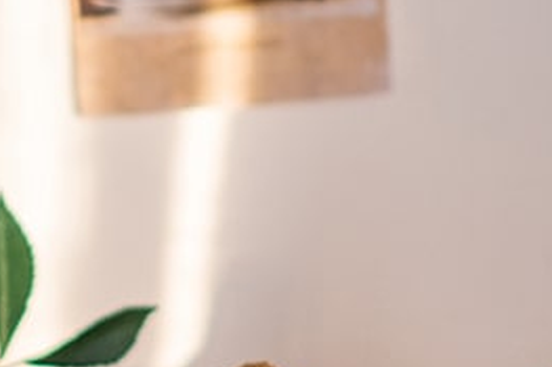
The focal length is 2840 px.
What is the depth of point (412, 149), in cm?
113.1
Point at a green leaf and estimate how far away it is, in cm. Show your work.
Pixel: (5, 273)
Endpoints: (1, 198), (1, 359)
Size in pixels = 359 - 198 = 161 px
Actual size ≈ 4.9 cm
Depth = focal length × actual size / size in pixels = 2840 × 4.9 / 161 = 86.4 cm
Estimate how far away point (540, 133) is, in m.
1.13
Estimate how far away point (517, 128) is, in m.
1.13
